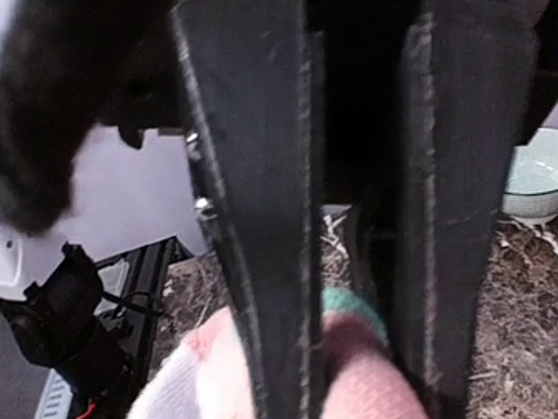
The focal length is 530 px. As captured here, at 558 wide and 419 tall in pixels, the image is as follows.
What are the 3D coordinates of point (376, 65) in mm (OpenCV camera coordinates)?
(16, -25, 86)

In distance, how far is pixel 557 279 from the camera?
379mm

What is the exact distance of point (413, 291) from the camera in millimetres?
68

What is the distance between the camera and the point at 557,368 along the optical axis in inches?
12.51

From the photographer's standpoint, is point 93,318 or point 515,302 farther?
point 93,318

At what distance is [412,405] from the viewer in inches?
2.49

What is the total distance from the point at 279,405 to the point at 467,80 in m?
0.051

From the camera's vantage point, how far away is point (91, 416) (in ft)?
1.428

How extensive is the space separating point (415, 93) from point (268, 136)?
0.070ft

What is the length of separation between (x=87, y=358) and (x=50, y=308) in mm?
71

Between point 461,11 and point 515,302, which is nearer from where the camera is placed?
point 461,11

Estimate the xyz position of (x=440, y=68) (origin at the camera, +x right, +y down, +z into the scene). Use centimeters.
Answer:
(2.2, -2.0, 7.0)

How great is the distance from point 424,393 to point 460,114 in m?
0.038

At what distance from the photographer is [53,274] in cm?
38.7

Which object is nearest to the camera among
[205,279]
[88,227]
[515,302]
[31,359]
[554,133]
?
[515,302]

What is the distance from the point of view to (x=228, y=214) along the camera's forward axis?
6.7 centimetres

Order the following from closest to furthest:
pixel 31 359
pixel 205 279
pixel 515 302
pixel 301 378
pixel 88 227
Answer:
pixel 301 378, pixel 515 302, pixel 31 359, pixel 205 279, pixel 88 227

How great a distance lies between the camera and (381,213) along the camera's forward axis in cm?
10.7

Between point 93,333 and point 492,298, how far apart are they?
1.106ft

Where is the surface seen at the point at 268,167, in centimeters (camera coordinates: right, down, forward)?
(-0.1, -0.5, 6.8)

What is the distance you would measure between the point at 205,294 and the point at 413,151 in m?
0.481

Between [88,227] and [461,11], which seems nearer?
[461,11]

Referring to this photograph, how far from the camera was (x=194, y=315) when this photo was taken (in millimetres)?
510
